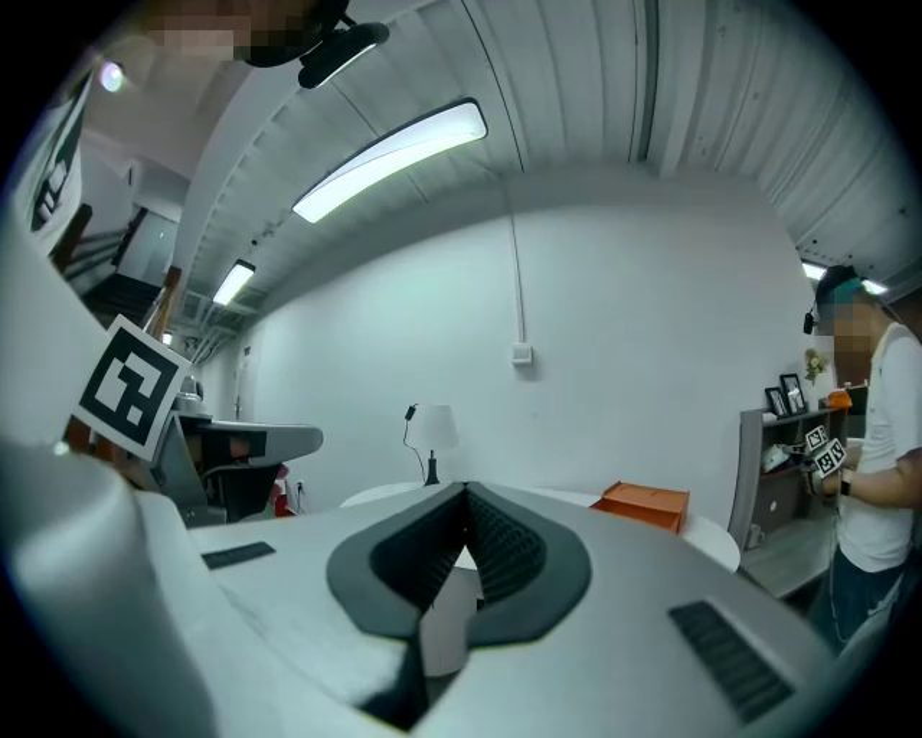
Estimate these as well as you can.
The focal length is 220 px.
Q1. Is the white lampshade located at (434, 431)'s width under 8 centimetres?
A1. no

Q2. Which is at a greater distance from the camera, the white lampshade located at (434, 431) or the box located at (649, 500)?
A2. white lampshade

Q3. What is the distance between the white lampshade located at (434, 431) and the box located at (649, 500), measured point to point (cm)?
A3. 74.6

